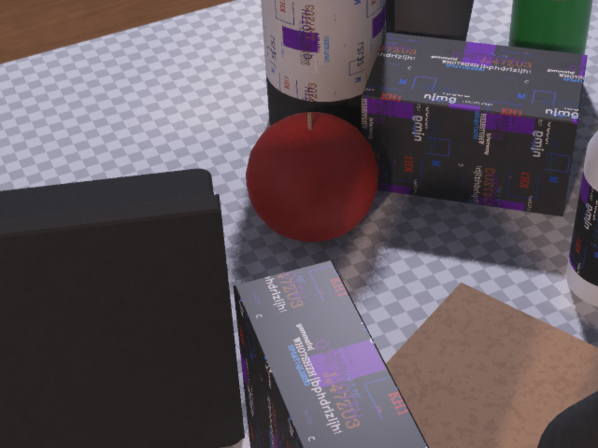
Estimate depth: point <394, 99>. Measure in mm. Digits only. 655
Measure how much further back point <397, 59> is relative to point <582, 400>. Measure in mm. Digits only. 287
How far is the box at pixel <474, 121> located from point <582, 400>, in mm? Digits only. 279
